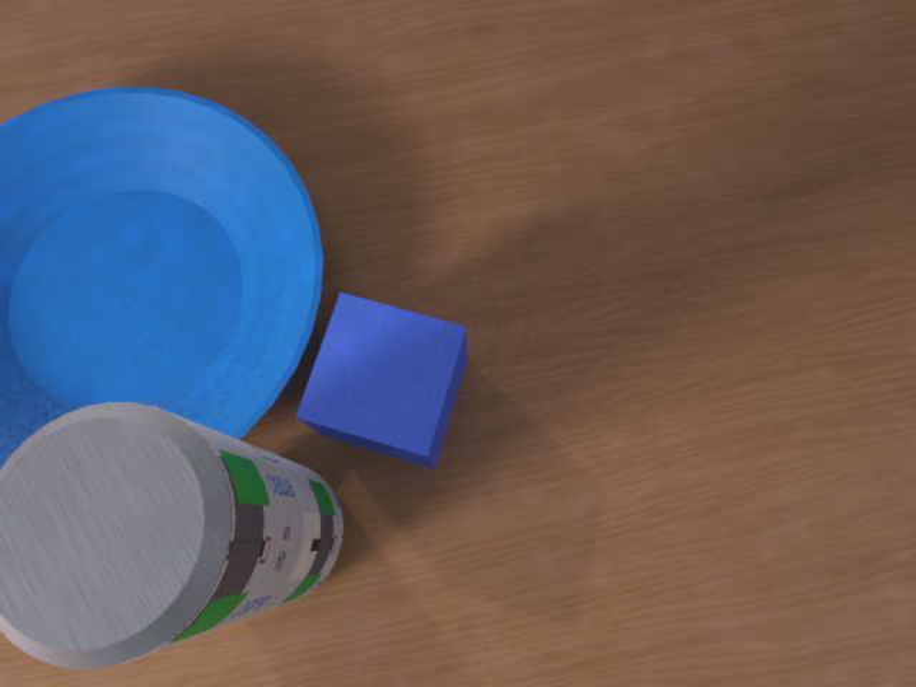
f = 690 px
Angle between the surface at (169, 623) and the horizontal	45°
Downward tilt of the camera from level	74°
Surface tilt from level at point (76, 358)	0°
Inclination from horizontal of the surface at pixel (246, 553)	90°
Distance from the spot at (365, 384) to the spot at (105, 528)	10.7 cm
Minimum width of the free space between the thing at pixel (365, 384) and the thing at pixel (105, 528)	1.4 cm
